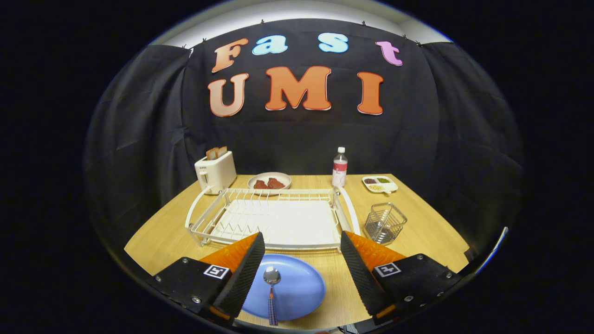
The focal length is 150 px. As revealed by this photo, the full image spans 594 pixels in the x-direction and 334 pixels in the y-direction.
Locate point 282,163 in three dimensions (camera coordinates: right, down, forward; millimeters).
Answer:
(-106, -64, 857)

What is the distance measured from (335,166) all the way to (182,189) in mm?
967

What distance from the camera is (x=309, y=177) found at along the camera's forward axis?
76.6 cm

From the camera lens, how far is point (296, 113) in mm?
738

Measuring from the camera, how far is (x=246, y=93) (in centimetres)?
69.3

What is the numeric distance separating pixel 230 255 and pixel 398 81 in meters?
1.060

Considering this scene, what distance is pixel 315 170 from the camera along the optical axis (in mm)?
860

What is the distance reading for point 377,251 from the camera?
0.093m

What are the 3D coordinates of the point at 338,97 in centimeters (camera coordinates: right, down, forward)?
(19.3, -45.3, 68.6)

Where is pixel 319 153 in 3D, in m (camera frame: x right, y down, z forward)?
(0.101, -0.122, 0.821)

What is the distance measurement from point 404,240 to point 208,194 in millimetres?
736

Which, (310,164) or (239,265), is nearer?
(239,265)

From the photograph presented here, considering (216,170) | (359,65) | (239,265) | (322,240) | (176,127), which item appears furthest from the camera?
(176,127)

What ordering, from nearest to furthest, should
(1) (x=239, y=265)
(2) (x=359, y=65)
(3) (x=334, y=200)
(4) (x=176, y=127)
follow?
1. (1) (x=239, y=265)
2. (3) (x=334, y=200)
3. (2) (x=359, y=65)
4. (4) (x=176, y=127)

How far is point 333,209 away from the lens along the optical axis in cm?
48.3

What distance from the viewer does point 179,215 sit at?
0.418m

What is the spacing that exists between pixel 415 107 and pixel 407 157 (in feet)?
1.202

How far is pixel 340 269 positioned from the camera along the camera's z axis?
251 millimetres

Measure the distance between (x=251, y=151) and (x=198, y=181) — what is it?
1.241ft

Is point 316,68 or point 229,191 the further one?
point 316,68

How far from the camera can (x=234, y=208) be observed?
0.484 meters

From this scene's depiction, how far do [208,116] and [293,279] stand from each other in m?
1.008

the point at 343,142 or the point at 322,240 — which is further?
the point at 343,142
